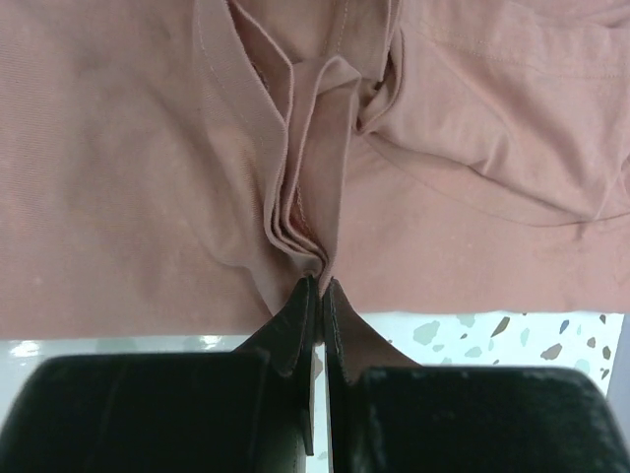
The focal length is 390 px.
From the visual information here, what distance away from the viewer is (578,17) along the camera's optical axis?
21.3cm

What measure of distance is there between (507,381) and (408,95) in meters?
0.161

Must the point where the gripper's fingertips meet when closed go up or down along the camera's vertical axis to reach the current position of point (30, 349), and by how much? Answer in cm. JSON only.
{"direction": "down", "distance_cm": 2.9}

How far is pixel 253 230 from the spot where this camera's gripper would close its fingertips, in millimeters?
37

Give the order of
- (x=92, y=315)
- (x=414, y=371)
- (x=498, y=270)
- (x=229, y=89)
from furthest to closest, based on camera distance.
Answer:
(x=498, y=270), (x=92, y=315), (x=229, y=89), (x=414, y=371)

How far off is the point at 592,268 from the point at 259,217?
0.243m

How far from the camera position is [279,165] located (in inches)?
5.57

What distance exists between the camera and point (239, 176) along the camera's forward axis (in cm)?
15.2

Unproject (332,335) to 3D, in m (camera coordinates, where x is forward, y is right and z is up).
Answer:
(0.092, 0.002, -0.022)

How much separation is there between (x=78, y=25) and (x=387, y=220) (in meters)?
0.161

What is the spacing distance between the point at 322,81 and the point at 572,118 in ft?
0.511

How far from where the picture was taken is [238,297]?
18.0 centimetres

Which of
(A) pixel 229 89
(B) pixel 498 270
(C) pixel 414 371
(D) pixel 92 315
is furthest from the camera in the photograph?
(B) pixel 498 270

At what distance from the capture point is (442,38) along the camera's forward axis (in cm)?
19.3

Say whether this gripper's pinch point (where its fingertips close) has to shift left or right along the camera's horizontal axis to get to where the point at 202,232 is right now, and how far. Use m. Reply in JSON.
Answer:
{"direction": "left", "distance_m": 0.051}

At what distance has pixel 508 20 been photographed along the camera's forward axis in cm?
19.3

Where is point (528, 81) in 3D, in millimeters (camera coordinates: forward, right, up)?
(205, 110, 86)

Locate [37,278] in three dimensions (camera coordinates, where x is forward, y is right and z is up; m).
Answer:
(0.156, -0.116, -0.015)

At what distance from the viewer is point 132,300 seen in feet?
0.553

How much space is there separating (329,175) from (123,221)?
8.9cm

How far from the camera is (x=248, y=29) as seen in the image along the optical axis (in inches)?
5.71

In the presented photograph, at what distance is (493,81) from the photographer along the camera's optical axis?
20.4 cm

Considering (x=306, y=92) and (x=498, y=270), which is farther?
(x=498, y=270)

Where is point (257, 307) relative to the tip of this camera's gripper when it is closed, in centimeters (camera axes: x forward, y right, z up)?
(3.4, -3.0, -1.3)

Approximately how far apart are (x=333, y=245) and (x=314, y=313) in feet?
0.133

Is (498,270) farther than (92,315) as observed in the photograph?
Yes
